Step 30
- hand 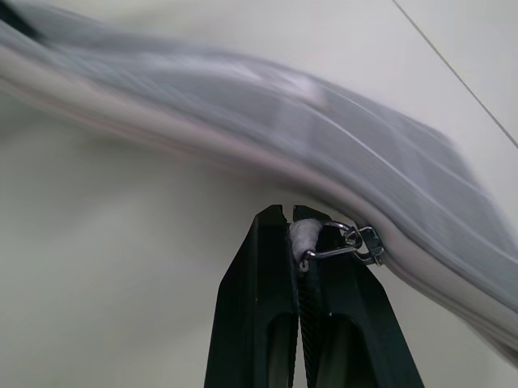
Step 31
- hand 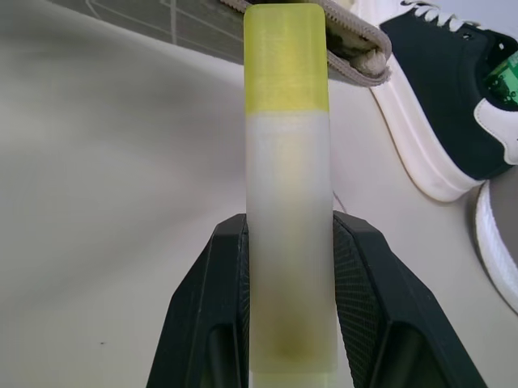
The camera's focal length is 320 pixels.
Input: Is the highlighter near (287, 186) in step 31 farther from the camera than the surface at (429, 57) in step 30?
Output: No.
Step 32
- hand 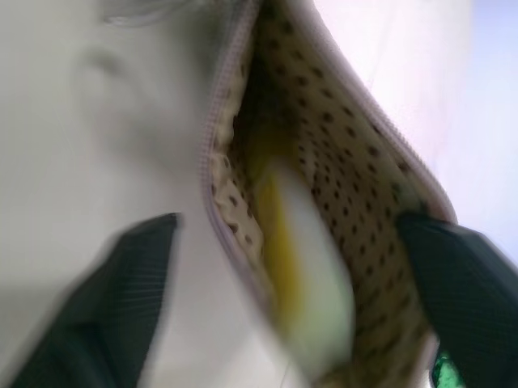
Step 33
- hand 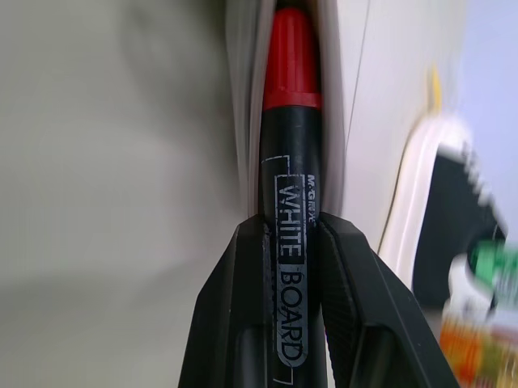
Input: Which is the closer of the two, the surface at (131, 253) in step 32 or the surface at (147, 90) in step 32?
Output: The surface at (131, 253) in step 32.
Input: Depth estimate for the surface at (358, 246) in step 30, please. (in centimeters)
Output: About 7.6 cm.
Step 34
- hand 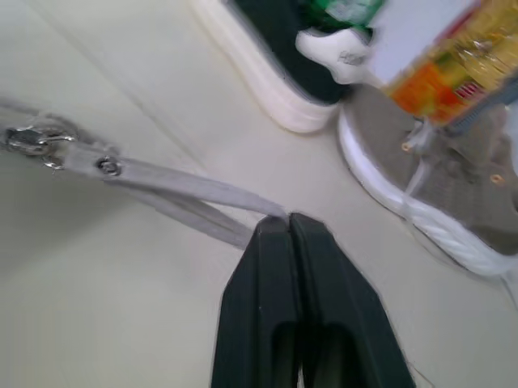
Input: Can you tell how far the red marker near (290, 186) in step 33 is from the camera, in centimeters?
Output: About 8.6 cm.
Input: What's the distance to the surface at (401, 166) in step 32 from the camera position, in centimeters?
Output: About 9.2 cm.
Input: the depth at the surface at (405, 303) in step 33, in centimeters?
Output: About 6.2 cm.
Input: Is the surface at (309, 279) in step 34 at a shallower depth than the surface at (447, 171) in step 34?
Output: Yes.
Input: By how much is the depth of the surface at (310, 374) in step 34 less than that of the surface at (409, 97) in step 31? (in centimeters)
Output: 23.1 cm.
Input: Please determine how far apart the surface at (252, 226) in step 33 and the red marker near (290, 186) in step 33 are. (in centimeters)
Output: About 1.5 cm.
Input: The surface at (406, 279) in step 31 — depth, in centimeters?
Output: About 6.3 cm.
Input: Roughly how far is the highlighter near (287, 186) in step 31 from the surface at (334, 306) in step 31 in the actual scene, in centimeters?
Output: About 3.4 cm.
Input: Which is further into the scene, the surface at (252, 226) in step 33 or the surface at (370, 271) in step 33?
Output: The surface at (252, 226) in step 33.
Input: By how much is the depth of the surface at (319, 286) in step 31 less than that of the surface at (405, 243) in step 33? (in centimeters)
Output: 26.0 cm.
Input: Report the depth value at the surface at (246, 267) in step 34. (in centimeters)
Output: About 7.0 cm.
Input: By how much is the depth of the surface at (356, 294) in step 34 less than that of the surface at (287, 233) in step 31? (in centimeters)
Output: 2.0 cm.
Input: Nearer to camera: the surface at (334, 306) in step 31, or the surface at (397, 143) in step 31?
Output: The surface at (334, 306) in step 31.
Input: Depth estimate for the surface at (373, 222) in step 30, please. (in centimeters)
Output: About 7.5 cm.
